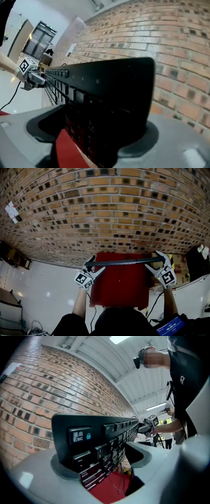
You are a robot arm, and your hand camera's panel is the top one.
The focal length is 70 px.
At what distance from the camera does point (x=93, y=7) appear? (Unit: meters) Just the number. 1.069
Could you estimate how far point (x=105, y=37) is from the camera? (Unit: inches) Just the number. 25.0
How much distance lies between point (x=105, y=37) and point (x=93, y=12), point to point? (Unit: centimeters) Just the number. 139.1
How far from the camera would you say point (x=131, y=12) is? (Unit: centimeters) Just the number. 50.2
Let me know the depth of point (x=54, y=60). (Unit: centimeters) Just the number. 186.3
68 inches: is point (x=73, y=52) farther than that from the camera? No
